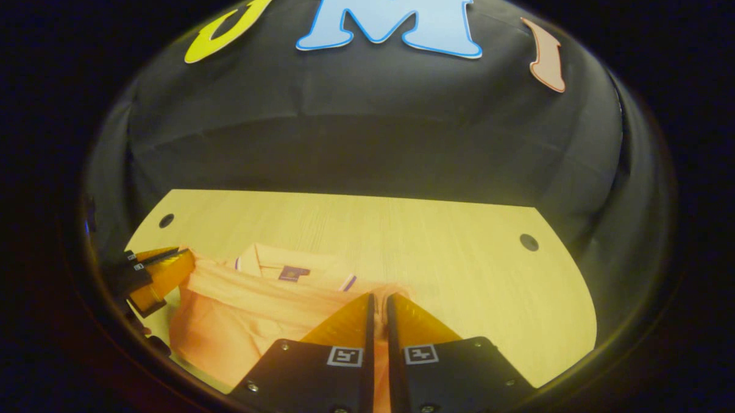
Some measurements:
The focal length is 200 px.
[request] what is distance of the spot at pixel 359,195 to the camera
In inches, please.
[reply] Close to 17 inches.
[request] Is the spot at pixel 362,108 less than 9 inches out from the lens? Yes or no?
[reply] no
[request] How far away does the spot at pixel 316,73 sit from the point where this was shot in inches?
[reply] It's about 11 inches away.
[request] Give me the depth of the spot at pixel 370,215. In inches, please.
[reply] Somewhere near 14 inches.
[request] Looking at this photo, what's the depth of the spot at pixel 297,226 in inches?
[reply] About 13 inches.
